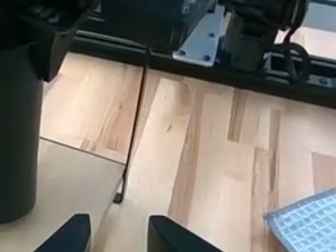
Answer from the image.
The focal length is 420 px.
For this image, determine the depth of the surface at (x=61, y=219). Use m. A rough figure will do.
approx. 0.31 metres

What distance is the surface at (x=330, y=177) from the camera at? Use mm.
approx. 458 millimetres

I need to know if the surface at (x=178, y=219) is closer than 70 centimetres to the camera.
yes

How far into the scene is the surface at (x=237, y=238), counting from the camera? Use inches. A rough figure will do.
approx. 15 inches

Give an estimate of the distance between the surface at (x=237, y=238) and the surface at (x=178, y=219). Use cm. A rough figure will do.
approx. 5 centimetres

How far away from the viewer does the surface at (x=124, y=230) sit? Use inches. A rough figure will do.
approx. 14 inches

